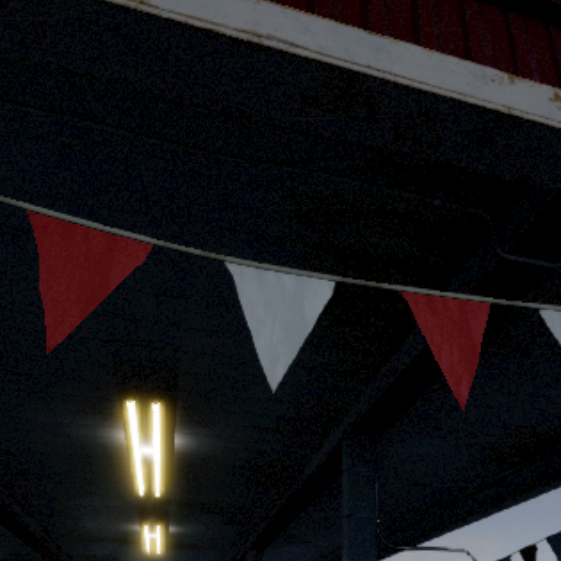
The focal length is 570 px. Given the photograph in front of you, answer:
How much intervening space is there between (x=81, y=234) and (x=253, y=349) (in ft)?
7.71

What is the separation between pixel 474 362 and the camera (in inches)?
63.1

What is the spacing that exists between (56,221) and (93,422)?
12.9 feet

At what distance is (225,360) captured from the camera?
402cm

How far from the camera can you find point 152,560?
1223cm

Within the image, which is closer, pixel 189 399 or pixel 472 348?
pixel 472 348

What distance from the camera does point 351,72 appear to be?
179 cm

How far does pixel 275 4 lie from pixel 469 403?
3499 millimetres

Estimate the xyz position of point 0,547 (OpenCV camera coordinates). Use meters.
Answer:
(-5.30, 5.17, 10.96)

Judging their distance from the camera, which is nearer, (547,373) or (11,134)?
(11,134)

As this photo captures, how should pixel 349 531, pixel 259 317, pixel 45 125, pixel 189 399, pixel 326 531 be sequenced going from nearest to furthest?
pixel 259 317
pixel 45 125
pixel 349 531
pixel 189 399
pixel 326 531

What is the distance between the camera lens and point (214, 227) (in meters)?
2.87

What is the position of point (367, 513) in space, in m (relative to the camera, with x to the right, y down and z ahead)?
(0.69, 1.86, 4.23)

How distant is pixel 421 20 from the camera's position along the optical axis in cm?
205

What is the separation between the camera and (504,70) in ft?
6.59

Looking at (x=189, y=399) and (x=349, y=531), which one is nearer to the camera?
(x=349, y=531)

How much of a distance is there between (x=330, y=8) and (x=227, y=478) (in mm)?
5599

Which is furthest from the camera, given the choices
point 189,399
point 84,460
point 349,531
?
point 84,460

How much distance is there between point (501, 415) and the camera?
4626mm

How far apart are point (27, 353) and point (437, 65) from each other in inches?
130

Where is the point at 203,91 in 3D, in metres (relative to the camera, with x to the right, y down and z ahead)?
(-0.21, -0.54, 1.90)

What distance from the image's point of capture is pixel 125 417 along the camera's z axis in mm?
5000

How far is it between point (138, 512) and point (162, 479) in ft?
7.75
